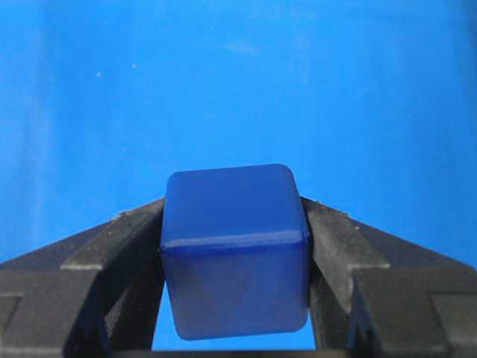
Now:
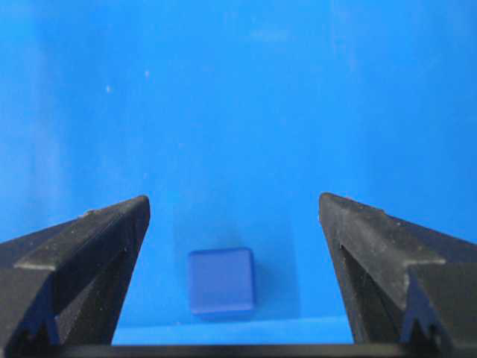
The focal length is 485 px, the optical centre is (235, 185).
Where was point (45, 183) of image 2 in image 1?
[24, 127]
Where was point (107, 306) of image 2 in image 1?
on the gripper
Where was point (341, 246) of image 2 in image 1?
on the gripper
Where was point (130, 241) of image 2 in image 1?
on the gripper
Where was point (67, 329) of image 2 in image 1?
on the gripper
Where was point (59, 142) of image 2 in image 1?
[39, 93]
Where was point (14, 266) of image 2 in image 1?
on the gripper
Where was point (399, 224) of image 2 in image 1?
on the gripper
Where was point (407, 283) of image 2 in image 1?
on the gripper
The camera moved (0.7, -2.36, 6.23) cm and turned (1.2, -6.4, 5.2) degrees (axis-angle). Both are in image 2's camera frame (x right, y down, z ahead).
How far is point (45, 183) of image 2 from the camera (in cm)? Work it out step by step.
Match in image 1: (24, 127)
Lens distortion: small
Corrected for the turn = (24, 127) rotated by (-1.2, 6.4, -5.2) degrees = (82, 156)
Parallax in x = 82 - 45 = 37 px
Pixels from centre = 82 - 235 = -153 px
Depth = (focal length * move right - pixels from centre * move ahead) / parallax = (485 * 0.7 - (-153) * 6.23) / 37 = (339.5 - (-953.19)) / 37 = 1292.69 / 37 = 34.9 cm
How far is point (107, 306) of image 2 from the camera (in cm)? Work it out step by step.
Match in image 1: it moves with the camera, so can't triangulate
Depth ≈ 12.4 cm
